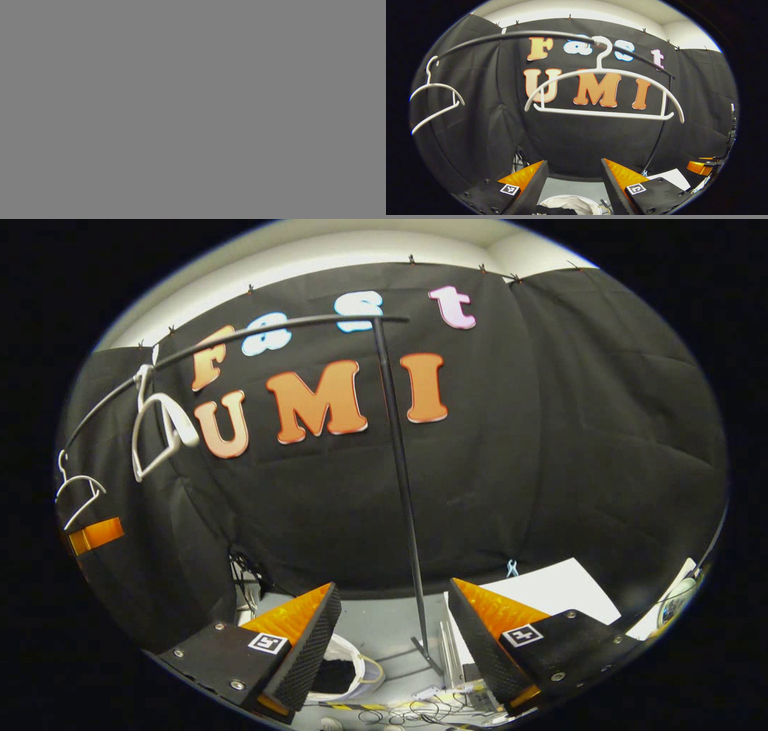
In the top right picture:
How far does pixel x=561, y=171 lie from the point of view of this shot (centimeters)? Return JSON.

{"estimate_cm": 109.4}

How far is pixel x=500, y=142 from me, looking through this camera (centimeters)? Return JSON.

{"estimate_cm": 80.5}

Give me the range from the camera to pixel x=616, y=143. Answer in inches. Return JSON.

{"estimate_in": 38.8}

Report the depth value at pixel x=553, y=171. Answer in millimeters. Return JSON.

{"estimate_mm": 1113}

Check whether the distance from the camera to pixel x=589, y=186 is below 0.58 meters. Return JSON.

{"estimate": false}

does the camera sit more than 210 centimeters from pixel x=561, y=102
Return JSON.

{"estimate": false}

